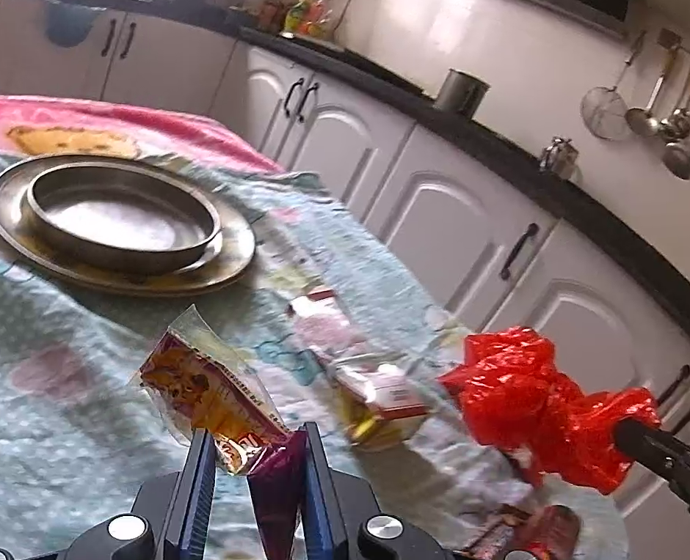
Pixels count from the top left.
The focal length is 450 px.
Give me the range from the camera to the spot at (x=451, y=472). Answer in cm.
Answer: Depth: 25.3 centimeters.
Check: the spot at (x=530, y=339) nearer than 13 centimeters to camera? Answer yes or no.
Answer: no
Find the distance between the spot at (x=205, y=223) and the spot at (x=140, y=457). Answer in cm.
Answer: I'd say 20.2 centimeters.
